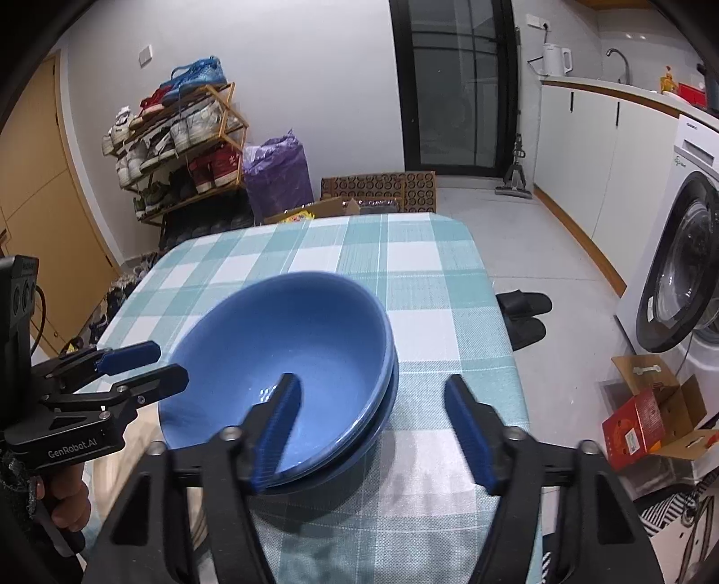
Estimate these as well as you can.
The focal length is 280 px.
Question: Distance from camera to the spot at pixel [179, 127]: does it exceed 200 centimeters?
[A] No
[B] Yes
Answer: [A]

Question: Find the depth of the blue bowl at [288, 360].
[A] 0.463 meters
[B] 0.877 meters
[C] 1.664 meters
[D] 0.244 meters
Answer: [D]

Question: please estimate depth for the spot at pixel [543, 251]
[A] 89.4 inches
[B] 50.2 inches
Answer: [B]

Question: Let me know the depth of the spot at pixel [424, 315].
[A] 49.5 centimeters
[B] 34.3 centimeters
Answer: [B]

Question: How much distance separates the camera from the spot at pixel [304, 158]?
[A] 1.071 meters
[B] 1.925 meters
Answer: [A]

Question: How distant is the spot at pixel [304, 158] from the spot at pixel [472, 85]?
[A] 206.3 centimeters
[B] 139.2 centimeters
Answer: [B]

